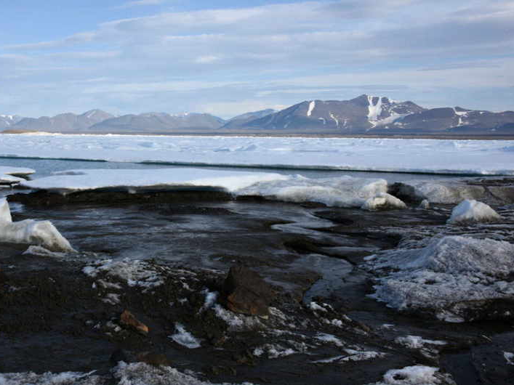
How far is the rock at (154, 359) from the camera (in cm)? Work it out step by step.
Endpoints: (138, 355), (170, 363)
Physical size ≈ 22.8 cm
Size in pixels = √((170 - 138)² + (363 - 355)²) = 33 px
Focal length ≈ 490 px
Depth = focal length · physical size / size in pixels = 490 · 22.8 / 33 = 338.5 cm
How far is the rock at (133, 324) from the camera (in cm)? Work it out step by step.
Endpoints: (120, 314), (146, 335)
Physical size ≈ 26.2 cm
Size in pixels = √((146 - 120)² + (335 - 314)²) = 33 px
Depth = focal length · physical size / size in pixels = 490 · 26.2 / 33 = 389.0 cm
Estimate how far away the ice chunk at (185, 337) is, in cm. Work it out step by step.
Endpoints: (175, 323), (200, 346)
Physical size ≈ 26.7 cm
Size in pixels = √((200 - 175)² + (346 - 323)²) = 34 px
Depth = focal length · physical size / size in pixels = 490 · 26.7 / 34 = 384.8 cm
